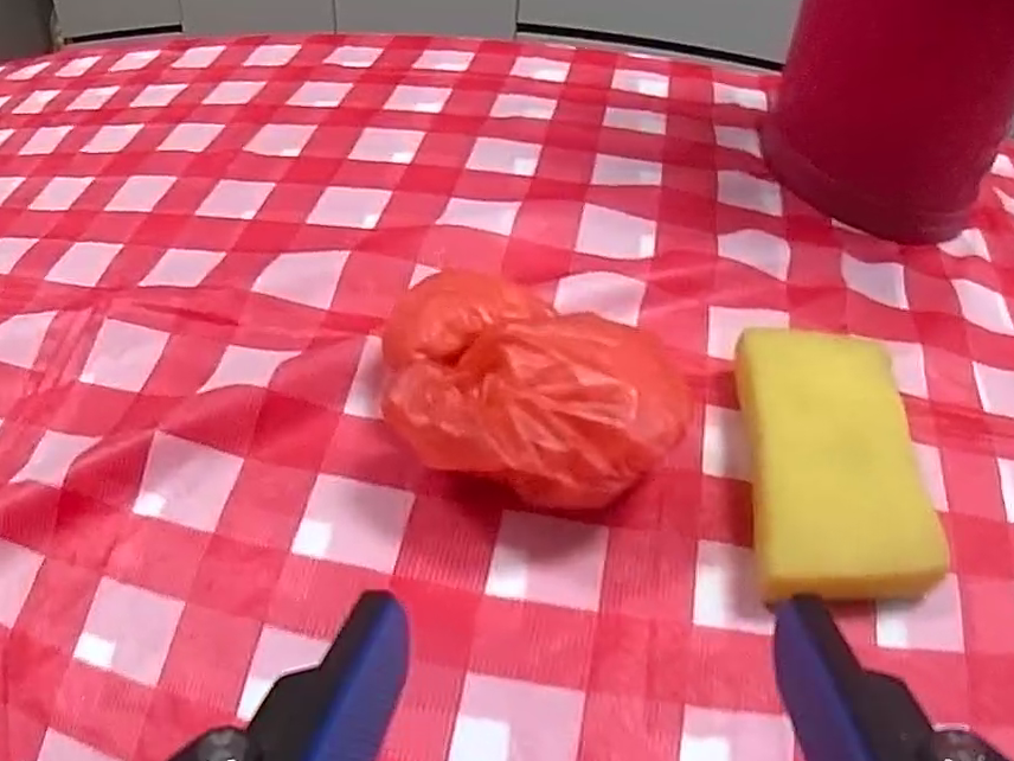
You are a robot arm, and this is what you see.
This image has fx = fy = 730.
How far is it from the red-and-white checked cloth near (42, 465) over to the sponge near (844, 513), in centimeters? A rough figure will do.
28 cm
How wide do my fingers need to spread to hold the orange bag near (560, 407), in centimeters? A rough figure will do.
5 cm
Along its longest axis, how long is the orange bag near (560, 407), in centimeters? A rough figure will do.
9 cm
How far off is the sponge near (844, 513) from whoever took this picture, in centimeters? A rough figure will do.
21 cm
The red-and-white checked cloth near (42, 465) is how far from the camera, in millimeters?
211 mm
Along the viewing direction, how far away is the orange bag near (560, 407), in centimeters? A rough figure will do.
19 cm
